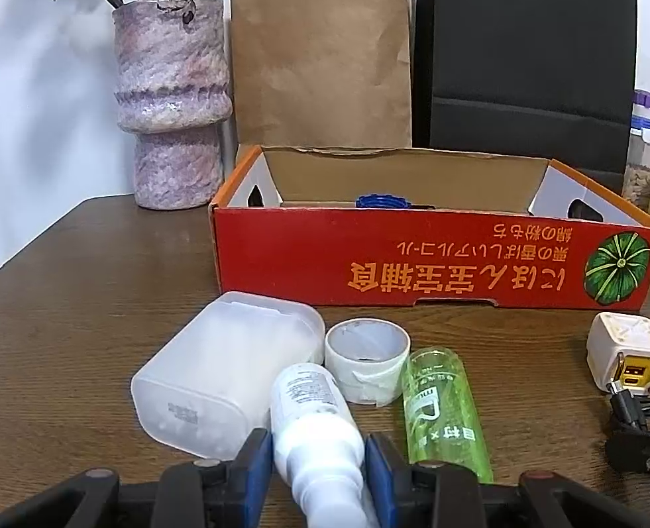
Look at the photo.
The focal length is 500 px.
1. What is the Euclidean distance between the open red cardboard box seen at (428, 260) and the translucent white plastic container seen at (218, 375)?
169mm
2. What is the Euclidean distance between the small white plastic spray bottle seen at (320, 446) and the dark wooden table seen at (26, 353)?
249mm
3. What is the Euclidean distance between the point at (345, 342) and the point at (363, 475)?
143mm
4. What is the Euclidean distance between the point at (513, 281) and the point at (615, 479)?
165mm
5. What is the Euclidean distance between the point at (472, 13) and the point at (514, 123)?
131mm
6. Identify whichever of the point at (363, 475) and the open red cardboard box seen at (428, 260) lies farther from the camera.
The open red cardboard box seen at (428, 260)
